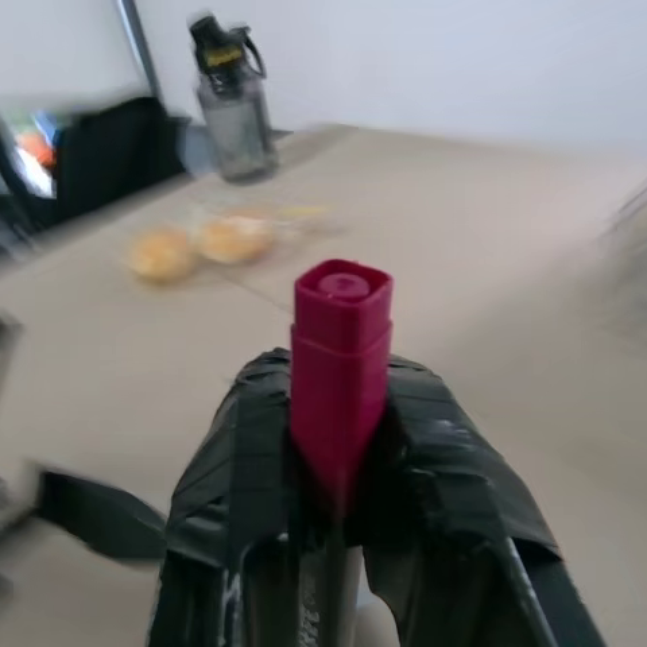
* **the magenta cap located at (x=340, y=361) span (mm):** 31
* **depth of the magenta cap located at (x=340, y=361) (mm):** 59
